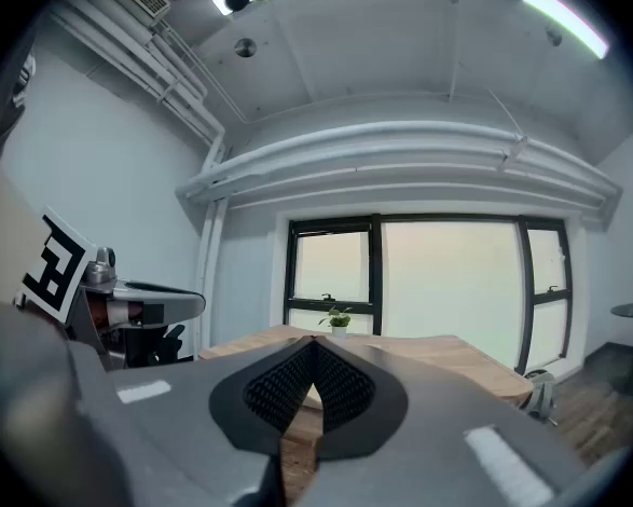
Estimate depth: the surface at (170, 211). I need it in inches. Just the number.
54
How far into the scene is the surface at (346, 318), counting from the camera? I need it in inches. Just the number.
39
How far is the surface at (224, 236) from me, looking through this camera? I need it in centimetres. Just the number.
174
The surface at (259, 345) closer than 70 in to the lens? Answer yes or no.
yes
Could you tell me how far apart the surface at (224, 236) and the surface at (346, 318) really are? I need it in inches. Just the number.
62
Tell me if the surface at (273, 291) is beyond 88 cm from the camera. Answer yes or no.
yes
